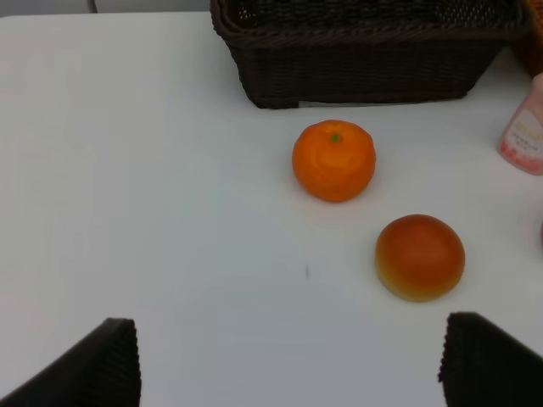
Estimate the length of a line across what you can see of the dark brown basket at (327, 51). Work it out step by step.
Physical size ~ 23.0 cm
Edge pixels: (232, 54), (495, 54)
Apparent size = 495 - 232 = 263 px
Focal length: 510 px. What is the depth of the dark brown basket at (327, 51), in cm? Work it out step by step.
Distance from the camera = focal length * physical size / apparent size = 510 * 23.0 / 263 = 44.6 cm
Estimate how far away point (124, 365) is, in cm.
11.1
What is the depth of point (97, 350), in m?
0.10
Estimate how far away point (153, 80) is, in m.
0.52
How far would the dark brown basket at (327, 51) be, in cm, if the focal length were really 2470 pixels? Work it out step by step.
Distance from the camera = focal length * physical size / apparent size = 2470 * 23.0 / 263 = 216.0 cm
